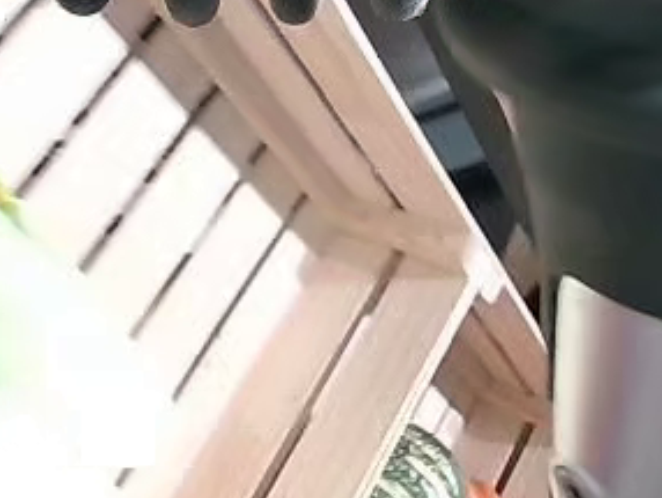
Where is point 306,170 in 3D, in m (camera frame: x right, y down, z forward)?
(-0.020, -0.065, 0.595)

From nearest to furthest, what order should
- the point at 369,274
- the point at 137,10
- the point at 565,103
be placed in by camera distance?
the point at 565,103 → the point at 137,10 → the point at 369,274

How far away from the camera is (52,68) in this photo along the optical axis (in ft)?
1.419

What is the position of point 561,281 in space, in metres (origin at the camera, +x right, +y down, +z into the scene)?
(0.023, 0.003, 0.079)

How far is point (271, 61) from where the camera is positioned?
47.4cm

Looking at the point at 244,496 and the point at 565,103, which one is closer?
the point at 565,103

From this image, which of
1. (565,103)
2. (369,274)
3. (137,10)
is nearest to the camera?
(565,103)

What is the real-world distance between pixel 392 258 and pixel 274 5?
1.444 feet

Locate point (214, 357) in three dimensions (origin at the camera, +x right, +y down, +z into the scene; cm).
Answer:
(-9.8, 9.0, 60.5)

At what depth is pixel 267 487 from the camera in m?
0.573

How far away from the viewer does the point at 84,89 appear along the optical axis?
453mm

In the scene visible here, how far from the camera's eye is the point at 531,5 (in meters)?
0.062

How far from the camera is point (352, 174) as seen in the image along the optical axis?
57.2 centimetres

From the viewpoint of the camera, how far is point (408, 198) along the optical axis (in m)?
0.562

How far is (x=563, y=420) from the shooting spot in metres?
0.090

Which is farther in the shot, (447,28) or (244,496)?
(244,496)

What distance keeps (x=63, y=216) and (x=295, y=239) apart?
210 mm

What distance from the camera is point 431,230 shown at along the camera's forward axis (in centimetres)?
58.0

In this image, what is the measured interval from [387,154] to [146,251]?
189 mm

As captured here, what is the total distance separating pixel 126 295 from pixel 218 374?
0.417 feet

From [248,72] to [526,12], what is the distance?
1.497 feet

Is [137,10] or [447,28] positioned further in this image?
[137,10]

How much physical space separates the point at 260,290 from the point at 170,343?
9.0 centimetres
